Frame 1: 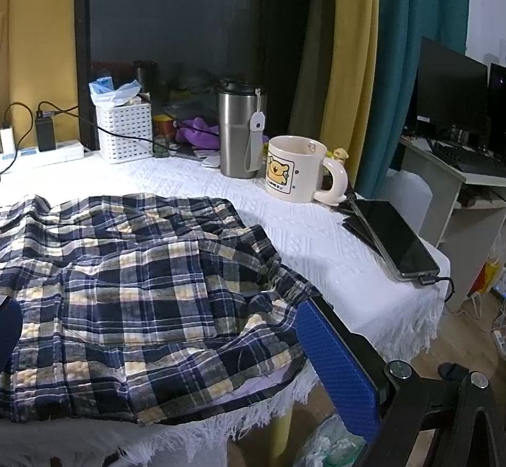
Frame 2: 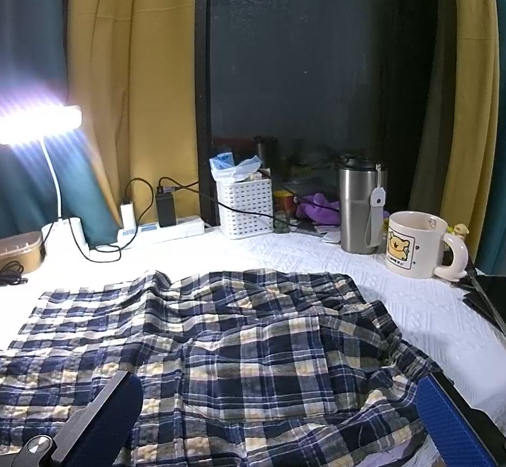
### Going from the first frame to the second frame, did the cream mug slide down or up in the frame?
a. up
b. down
b.

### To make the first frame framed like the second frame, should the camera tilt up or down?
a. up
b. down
a.

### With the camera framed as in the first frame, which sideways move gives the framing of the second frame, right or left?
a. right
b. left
b.

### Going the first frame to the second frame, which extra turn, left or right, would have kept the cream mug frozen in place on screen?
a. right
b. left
a.

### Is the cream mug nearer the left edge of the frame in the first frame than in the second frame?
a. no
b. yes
b.

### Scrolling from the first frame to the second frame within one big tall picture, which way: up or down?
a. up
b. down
a.

